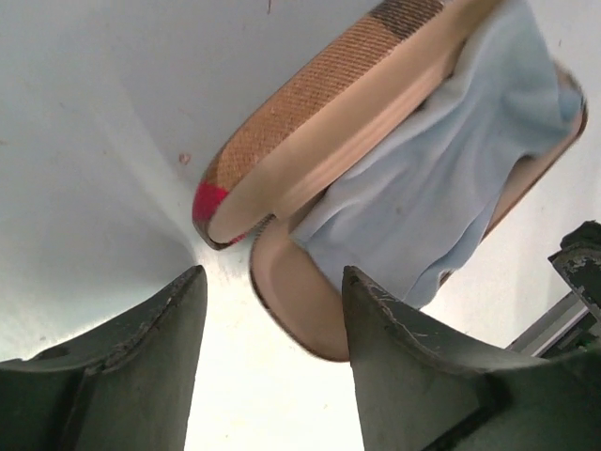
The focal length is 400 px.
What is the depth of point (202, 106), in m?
0.13
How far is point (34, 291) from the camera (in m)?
0.12
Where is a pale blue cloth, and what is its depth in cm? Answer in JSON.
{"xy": [398, 221], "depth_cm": 16.5}
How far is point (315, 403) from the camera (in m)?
0.22
